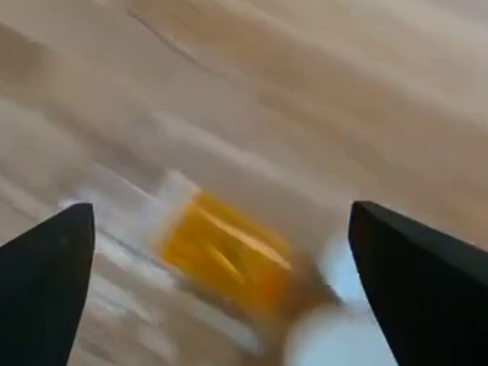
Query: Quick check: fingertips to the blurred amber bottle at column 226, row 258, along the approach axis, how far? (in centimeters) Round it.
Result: 12 cm
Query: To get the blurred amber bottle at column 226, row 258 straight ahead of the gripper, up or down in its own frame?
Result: down
